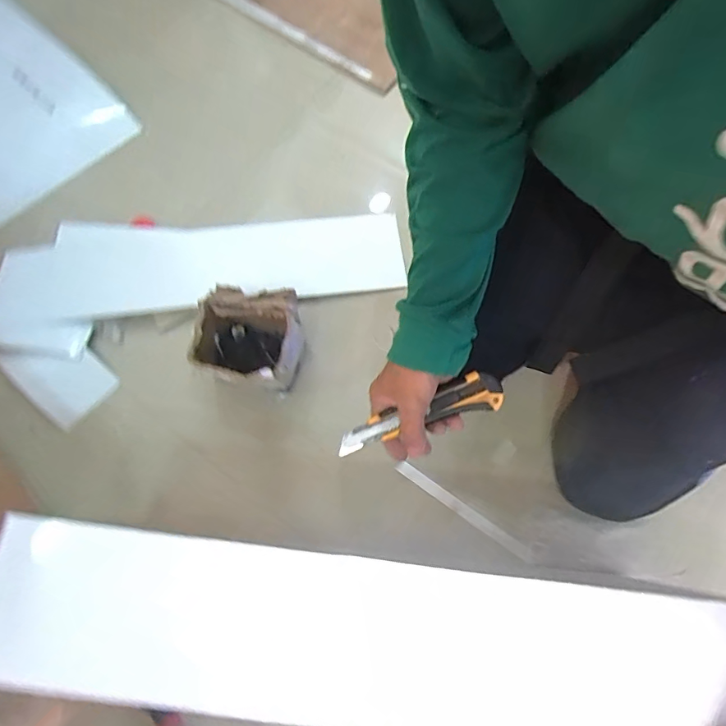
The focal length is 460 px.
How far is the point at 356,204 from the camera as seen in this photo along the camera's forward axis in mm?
1813

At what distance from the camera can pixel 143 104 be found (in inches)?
41.56

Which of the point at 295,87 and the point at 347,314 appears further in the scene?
the point at 295,87

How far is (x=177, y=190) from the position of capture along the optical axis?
1.238 metres

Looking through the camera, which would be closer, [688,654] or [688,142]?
[688,142]

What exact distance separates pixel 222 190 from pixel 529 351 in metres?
1.199

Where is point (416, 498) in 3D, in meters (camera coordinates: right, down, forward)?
(0.076, 0.190, 0.643)

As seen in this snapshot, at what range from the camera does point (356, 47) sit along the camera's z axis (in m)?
0.885

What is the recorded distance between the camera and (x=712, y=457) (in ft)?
1.542

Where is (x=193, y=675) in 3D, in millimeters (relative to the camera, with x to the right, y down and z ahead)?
(-133, 246, 358)

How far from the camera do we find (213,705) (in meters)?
0.351

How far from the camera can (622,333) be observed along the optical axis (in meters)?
0.474

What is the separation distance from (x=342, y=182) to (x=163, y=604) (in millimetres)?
1635

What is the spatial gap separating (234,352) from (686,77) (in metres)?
0.618

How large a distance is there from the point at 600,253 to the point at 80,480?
26.47 inches

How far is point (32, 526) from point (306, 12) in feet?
3.447

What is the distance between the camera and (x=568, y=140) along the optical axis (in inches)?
13.28

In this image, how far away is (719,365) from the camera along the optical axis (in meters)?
0.435

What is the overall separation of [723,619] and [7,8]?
2.186m

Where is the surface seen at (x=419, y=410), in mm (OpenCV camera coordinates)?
(51, 43, 412)

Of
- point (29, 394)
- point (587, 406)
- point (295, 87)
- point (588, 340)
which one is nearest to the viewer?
point (588, 340)

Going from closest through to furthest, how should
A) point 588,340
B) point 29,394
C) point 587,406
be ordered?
point 588,340
point 587,406
point 29,394

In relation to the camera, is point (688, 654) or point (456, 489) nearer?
point (688, 654)
